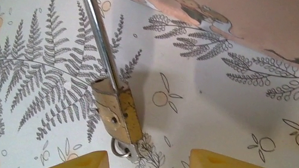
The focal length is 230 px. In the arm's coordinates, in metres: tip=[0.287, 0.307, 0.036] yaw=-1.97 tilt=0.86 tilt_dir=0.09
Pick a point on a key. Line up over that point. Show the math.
Key: at (124, 150)
Spot straight below the gripper: (170, 158)
Error right in the image ≈ -0.026 m
Error up in the image ≈ 0.003 m
Image right, in the arm's axes = (cos(yaw), sin(yaw)) = (cos(-1.97), sin(-1.97)) = (-0.389, -0.921)
Image up, in the arm's axes = (-sin(yaw), cos(yaw)) = (0.921, -0.389)
Move = error right × image right + error up × image up = -0.026 × (-0.389, -0.921) + 0.003 × (0.921, -0.389) = (0.013, 0.023) m
Target = tip + move = (0.287, 0.307) + (0.013, 0.023) = (0.300, 0.330) m
Length of the move = √(0.013² + 0.023²) = 0.026 m
Lined up to begin with (within 0.02 m)? 0.026 ≥ 0.02, so no
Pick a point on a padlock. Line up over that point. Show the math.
Padlock: at (118, 112)
Spot straight below the gripper: (170, 158)
Error right in the image ≈ -0.014 m
Error up in the image ≈ 0.020 m
Image right, in the arm's axes = (cos(yaw), sin(yaw)) = (cos(-1.97), sin(-1.97)) = (-0.389, -0.921)
Image up, in the arm's axes = (-sin(yaw), cos(yaw)) = (0.921, -0.389)
Move = error right × image right + error up × image up = -0.014 × (-0.389, -0.921) + 0.020 × (0.921, -0.389) = (0.024, 0.005) m
Target = tip + move = (0.287, 0.307) + (0.024, 0.005) = (0.311, 0.312) m
Length of the move = √(0.024² + 0.005²) = 0.025 m
Lined up to begin with (within 0.02 m)? 0.025 ≥ 0.02, so no
